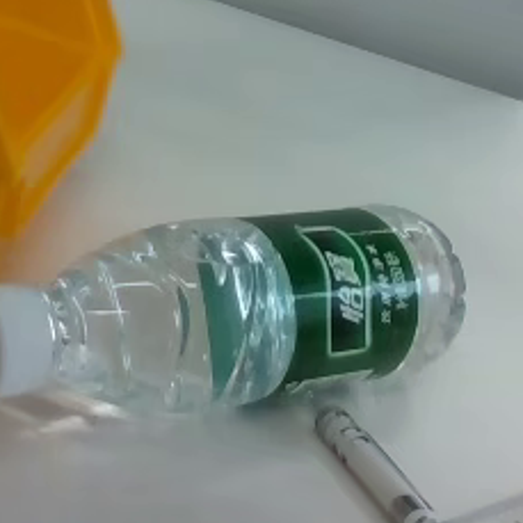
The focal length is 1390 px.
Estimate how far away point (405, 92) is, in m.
0.779
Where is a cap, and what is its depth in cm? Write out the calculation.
Location: (1, 332)
Endpoints: (4, 286), (4, 396)
Span in pixels = 396 − 286 = 110 px
Actual span ≈ 3.1 cm
Depth = focal length × actual span ÷ span in pixels = 1390 × 3.1 ÷ 110 = 39.2 cm
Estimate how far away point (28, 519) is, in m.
0.385
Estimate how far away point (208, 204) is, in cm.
59.2
